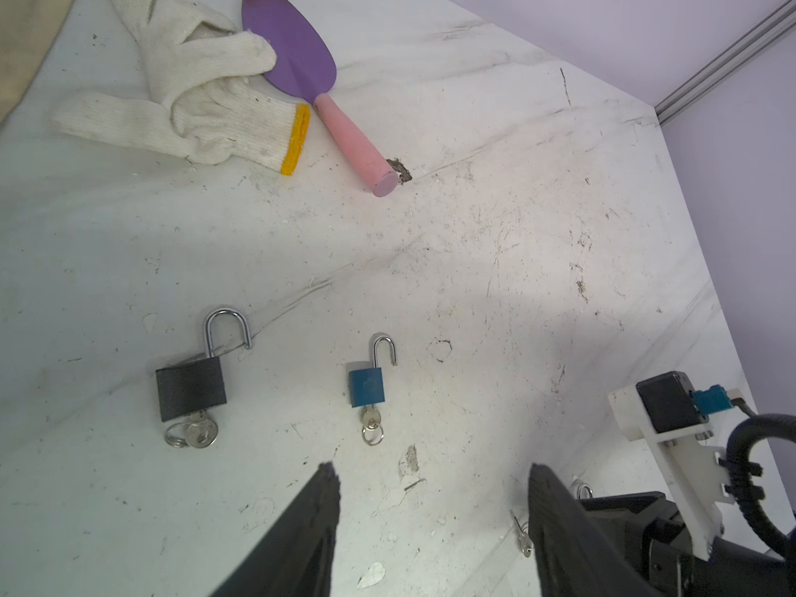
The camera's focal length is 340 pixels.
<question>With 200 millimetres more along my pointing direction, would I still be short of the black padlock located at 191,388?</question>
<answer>no</answer>
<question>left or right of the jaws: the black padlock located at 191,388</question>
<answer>left</answer>
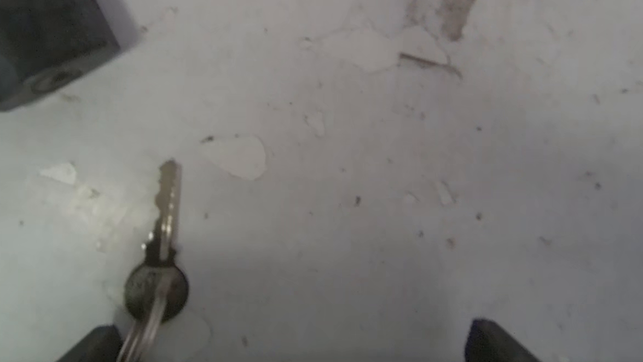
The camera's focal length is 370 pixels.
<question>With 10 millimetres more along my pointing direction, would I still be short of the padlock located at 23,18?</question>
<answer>yes</answer>
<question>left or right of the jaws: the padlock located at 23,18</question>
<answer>left</answer>
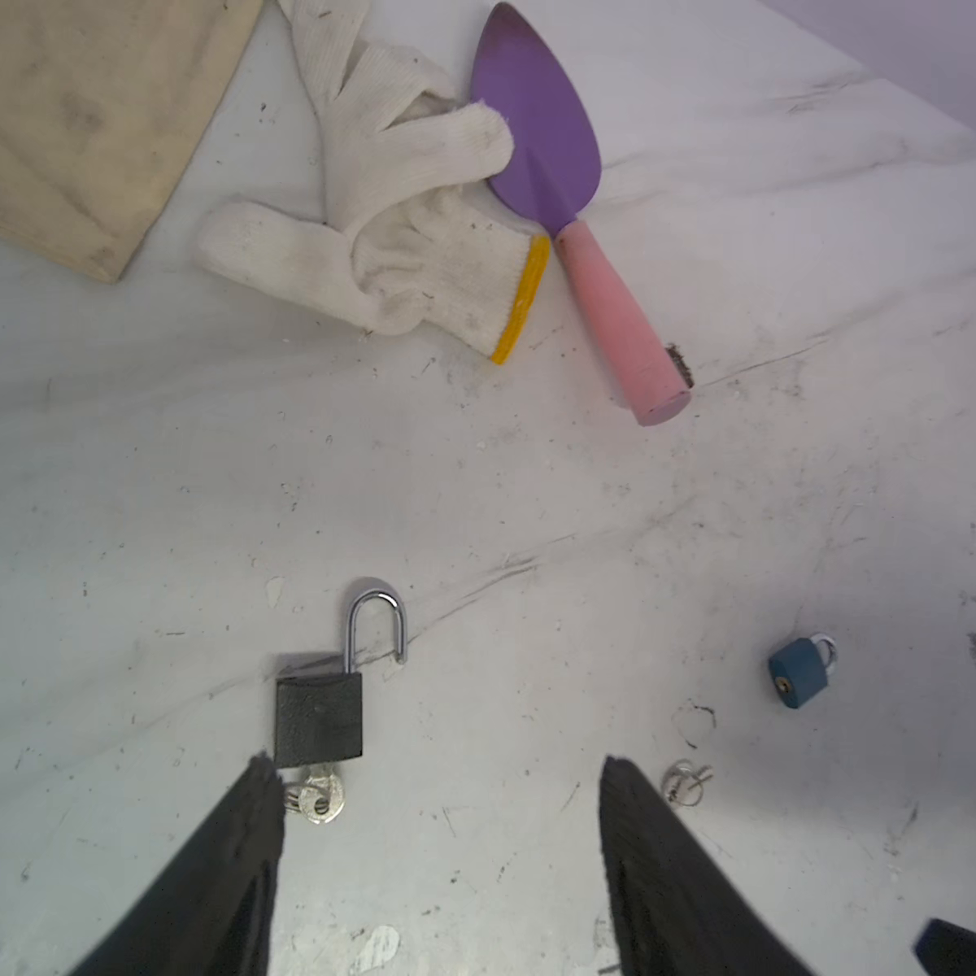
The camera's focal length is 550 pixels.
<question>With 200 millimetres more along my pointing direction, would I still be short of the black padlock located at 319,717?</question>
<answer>no</answer>
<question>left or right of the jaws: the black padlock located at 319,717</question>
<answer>left</answer>
